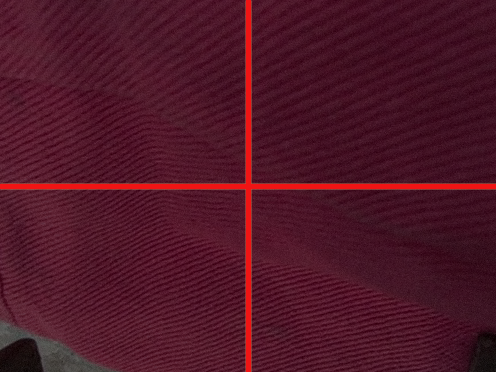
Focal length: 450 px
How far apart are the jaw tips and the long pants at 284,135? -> 5.1 cm
